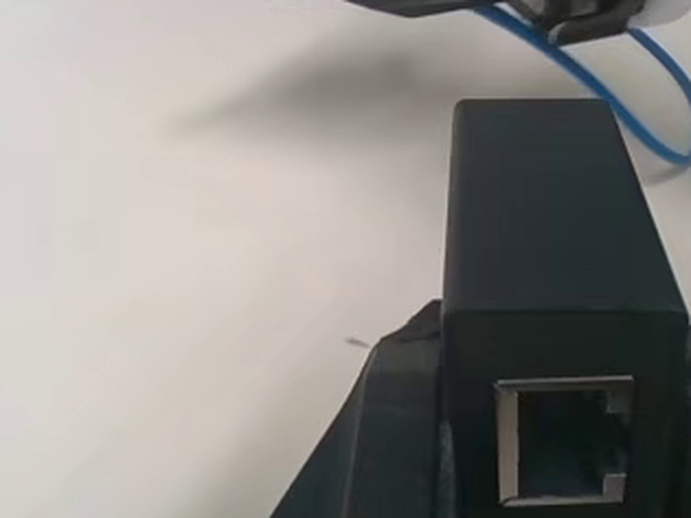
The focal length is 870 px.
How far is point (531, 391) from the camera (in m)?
0.073
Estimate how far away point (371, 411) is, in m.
0.074
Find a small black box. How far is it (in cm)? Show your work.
Pixel: (564, 336)
Endpoints: (446, 418), (681, 418)
Span in the image = 681 - 446 = 235 px
Real span ~ 2.0 cm
Depth = focal length * real span / span in the image = 870 * 2.0 / 235 = 7.4 cm
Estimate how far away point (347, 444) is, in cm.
7.1
